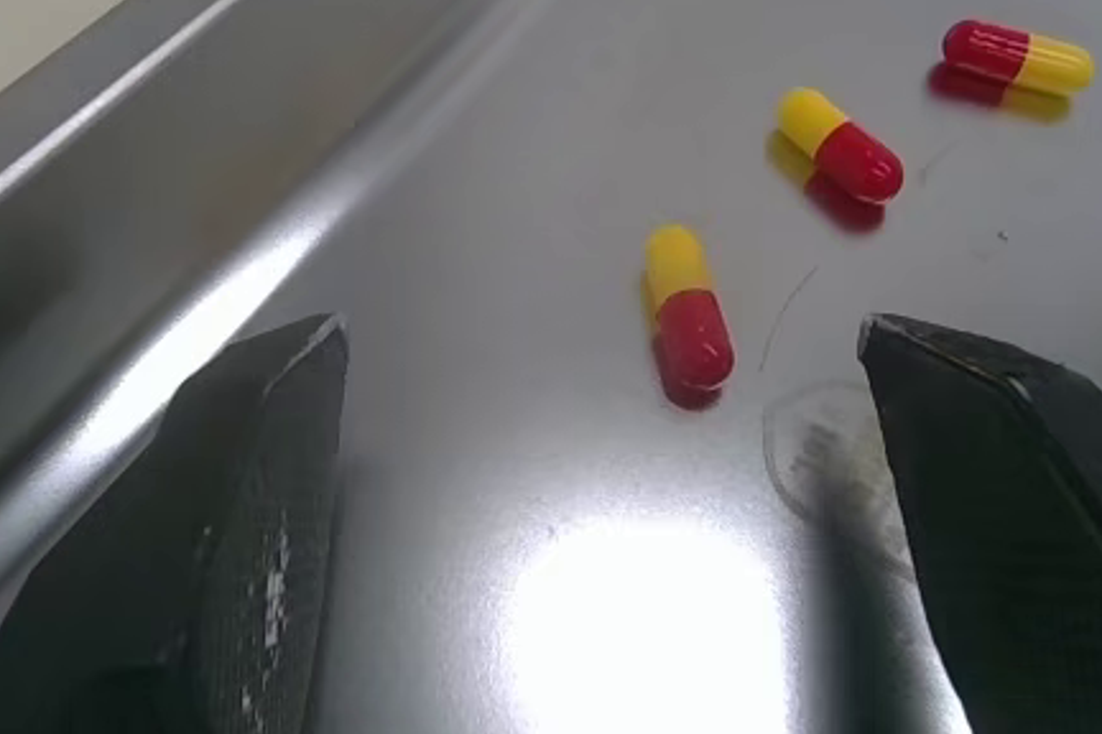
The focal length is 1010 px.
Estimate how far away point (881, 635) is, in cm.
9.7
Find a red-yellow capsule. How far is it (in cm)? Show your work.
Position in the image: (1013, 57)
Endpoints: (944, 40), (1093, 76)
Span in the image = sqrt((1093 - 944)**2 + (76 - 40)**2) = 153 px
Real span ~ 2.1 cm
Depth = focal length * real span / span in the image = 1010 * 2.1 / 153 = 13.9 cm
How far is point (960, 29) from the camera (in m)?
0.14
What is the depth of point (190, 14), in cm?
10.8
